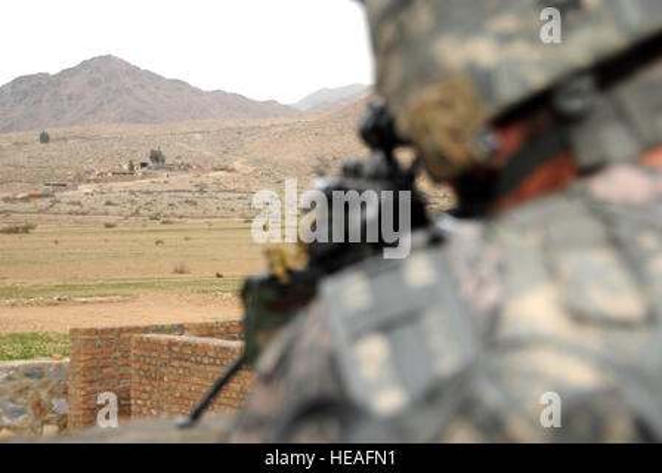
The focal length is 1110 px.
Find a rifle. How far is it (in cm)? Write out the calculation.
Pixel: (322, 256)
Opposite edges: (183, 427), (402, 141)
Apparent size = √((402 − 183)² + (427 − 141)²) = 360 px
True size ≈ 60.0 cm
Distance from the camera = focal length × true size / apparent size = 1110 × 60.0 / 360 = 185.0 cm
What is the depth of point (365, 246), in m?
1.790
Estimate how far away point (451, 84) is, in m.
1.616
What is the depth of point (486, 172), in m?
1.631
